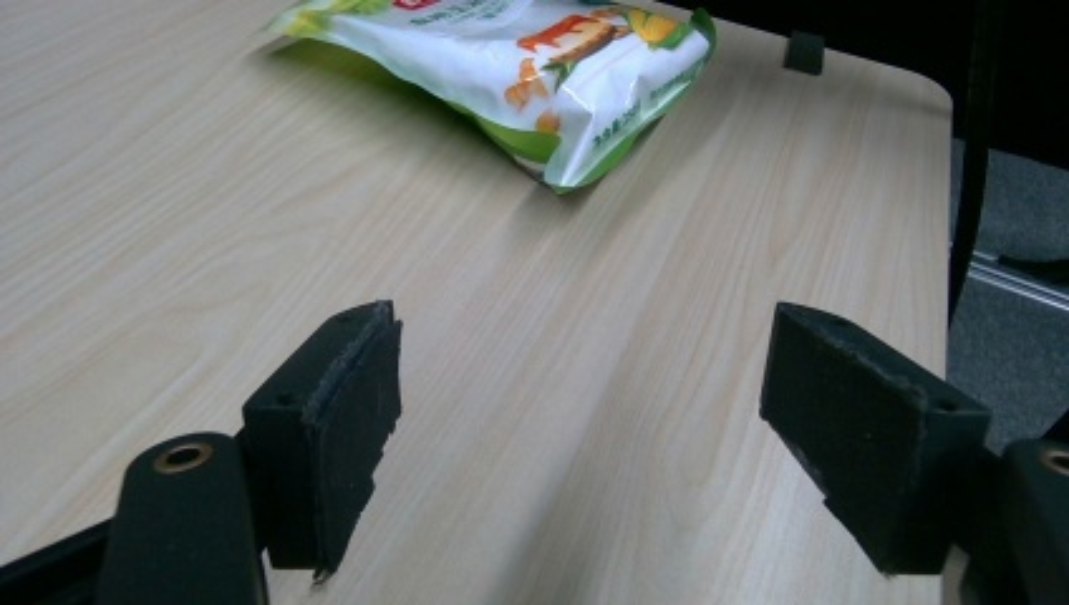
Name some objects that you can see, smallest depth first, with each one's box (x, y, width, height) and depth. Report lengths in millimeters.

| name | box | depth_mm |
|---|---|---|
| white green snack bag | [270, 0, 446, 192] | 214 |
| small black block | [784, 30, 40, 46] | 326 |

